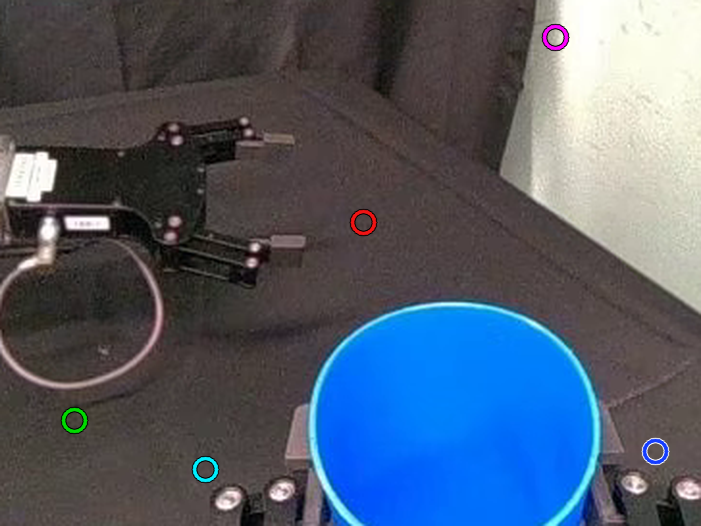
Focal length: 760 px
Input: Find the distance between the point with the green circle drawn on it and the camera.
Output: roughly 415 mm
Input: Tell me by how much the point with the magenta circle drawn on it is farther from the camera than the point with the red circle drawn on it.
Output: roughly 361 mm
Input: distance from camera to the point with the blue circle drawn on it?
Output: roughly 398 mm
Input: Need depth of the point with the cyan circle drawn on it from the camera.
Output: roughly 388 mm
